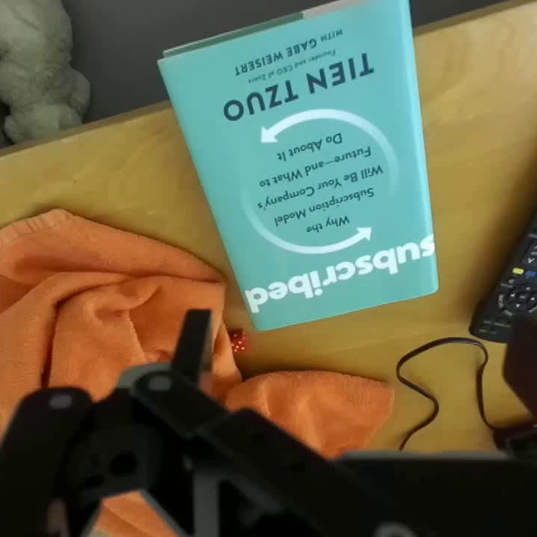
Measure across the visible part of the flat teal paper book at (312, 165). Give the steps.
True size ≈ 16.0 cm
Endpoints: (204, 190), (423, 140)
Size in pixels = √((423 − 204)² + (190 − 140)²) = 225 px
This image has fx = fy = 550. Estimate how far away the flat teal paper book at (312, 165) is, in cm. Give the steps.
Depth = focal length × true size ÷ size in pixels = 550 × 16.0 ÷ 225 = 39.1 cm
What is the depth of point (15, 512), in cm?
8.0
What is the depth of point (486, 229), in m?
0.454
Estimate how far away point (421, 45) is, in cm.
37.1
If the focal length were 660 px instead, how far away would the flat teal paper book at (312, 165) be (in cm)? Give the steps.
Depth = focal length × true size ÷ size in pixels = 660 × 16.0 ÷ 225 = 46.9 cm
